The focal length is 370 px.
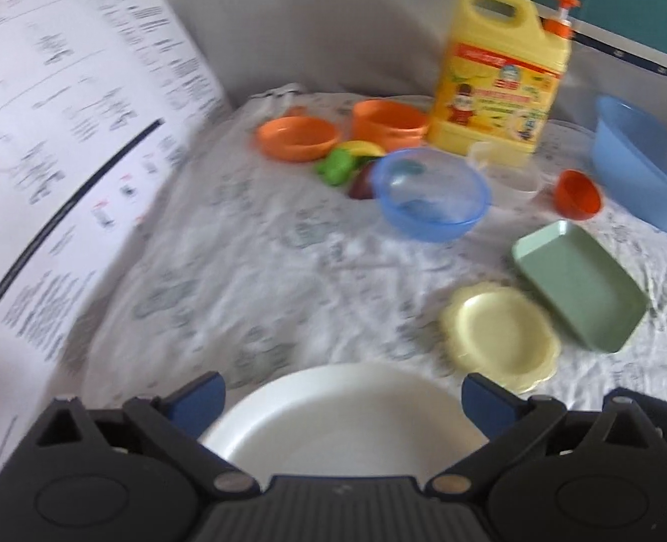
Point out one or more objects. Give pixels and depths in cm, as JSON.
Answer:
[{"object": "yellow plate", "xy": [500, 340], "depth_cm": 25.8}, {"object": "large white plate", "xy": [343, 424], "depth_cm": 20.2}, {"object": "green plate", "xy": [580, 285], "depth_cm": 30.6}]

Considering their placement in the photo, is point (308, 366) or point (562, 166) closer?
point (308, 366)

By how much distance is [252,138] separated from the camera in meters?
0.425

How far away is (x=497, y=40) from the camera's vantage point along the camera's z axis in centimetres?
33.0

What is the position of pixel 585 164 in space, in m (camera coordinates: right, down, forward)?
(0.405, -0.177, 0.482)

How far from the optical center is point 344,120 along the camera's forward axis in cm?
46.2

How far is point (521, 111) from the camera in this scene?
0.384 meters

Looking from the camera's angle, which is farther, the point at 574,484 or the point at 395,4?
the point at 395,4

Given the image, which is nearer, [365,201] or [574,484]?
[574,484]

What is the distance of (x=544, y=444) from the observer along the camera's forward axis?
72 millimetres

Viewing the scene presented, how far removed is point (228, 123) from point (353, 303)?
0.360m

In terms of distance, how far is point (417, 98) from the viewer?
0.530m

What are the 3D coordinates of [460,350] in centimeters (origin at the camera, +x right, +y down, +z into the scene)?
(8.8, 5.5, 24.4)

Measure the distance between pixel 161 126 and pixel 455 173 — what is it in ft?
1.166

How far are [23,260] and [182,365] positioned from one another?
173 mm

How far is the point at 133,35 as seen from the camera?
38.7 centimetres

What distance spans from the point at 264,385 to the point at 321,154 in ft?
0.876

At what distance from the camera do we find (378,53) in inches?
20.04
